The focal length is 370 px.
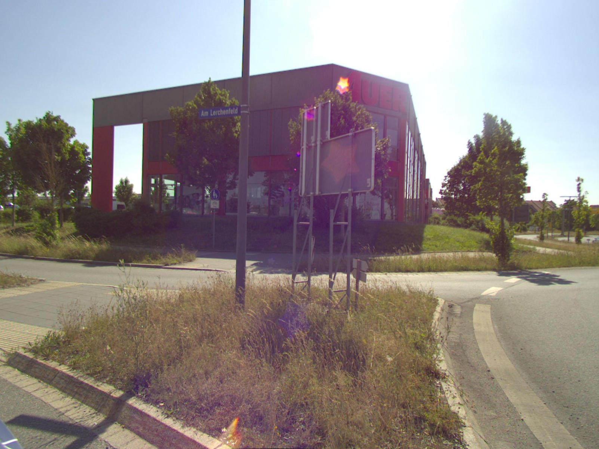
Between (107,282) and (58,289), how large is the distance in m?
1.54

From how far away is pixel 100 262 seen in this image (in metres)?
13.7

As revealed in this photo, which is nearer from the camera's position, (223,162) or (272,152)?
(223,162)

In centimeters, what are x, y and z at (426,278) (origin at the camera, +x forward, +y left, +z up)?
(1119, -369, -154)

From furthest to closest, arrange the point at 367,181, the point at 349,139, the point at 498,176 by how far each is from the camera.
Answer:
the point at 498,176 → the point at 349,139 → the point at 367,181

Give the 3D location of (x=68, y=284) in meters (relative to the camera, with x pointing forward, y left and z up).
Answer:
(8.26, 5.30, -1.35)

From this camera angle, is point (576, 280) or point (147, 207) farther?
point (147, 207)

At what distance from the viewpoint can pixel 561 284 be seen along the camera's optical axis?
10271mm

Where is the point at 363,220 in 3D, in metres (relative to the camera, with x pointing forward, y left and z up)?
(24.17, -4.05, 0.26)

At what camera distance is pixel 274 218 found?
25.4 metres

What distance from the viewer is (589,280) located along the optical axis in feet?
36.8

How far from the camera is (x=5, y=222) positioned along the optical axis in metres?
32.0

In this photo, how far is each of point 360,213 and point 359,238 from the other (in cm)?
253

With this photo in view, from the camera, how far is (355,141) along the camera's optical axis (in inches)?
228

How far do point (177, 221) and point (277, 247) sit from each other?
28.0 ft

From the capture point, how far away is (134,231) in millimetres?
23087

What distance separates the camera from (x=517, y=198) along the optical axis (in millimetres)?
15277

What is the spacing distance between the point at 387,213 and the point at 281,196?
9.30m

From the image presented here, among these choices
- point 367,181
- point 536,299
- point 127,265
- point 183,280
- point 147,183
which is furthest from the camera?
point 147,183

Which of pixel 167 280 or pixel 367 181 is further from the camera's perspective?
pixel 167 280

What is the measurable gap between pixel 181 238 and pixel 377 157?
1857cm

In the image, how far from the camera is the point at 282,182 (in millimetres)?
31491

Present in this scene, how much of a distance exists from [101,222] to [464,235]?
23.5m
